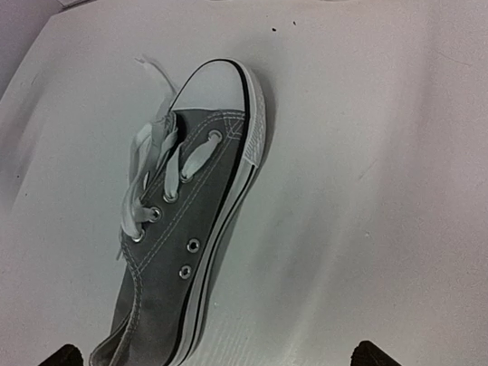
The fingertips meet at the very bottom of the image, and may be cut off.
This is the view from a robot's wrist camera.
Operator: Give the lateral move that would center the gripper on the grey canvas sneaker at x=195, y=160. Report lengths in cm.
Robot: Left: 1.7 centimeters.
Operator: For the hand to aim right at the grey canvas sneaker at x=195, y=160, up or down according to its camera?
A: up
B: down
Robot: A
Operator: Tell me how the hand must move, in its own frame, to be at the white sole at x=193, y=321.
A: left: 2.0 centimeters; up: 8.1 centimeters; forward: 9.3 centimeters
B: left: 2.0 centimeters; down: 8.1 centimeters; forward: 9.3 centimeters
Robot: B
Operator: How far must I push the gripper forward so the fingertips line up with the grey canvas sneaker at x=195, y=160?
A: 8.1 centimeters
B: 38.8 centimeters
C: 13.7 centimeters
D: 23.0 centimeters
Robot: C
